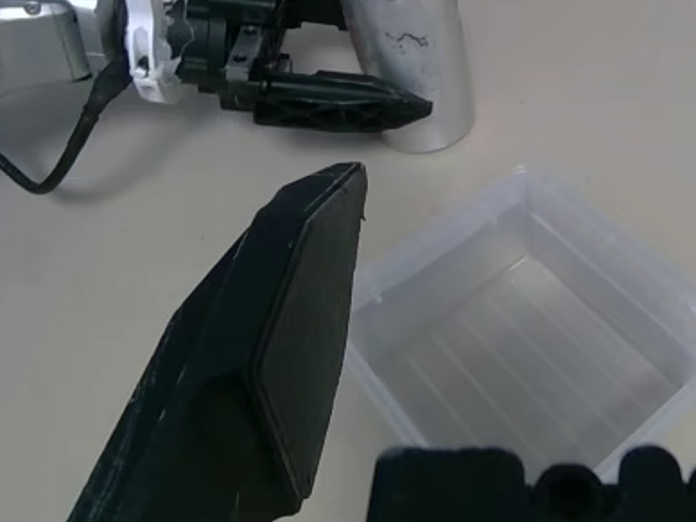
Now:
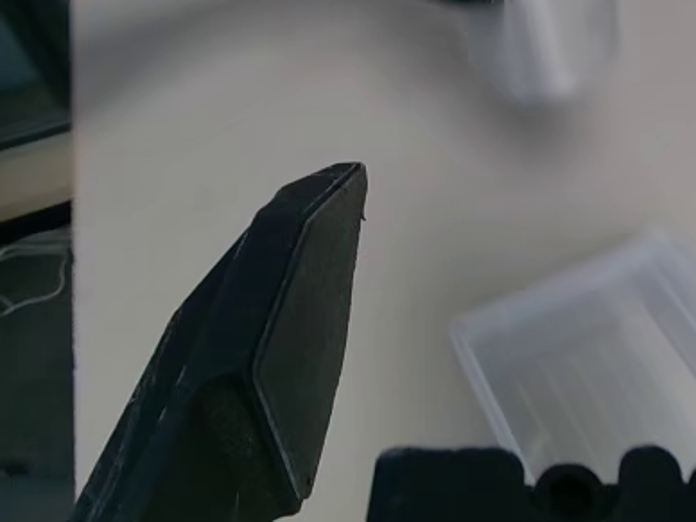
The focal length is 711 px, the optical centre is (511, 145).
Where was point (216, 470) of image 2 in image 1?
on the gripper
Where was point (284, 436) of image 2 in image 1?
on the gripper
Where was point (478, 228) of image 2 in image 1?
hidden
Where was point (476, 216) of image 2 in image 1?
hidden
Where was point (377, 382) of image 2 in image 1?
hidden
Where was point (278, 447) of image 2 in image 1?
on the gripper
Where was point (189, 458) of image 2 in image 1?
on the gripper
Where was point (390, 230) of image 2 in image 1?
hidden
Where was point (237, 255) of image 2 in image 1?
on the gripper
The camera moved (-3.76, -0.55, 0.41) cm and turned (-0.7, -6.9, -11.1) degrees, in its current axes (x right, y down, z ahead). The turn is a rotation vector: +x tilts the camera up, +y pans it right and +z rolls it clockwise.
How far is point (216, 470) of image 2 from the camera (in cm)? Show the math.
Match in image 1: it moves with the camera, so can't triangulate
Depth by eye ~ 7.4 cm
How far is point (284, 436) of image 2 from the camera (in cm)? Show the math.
Match in image 1: it moves with the camera, so can't triangulate
Depth by eye ~ 8.1 cm
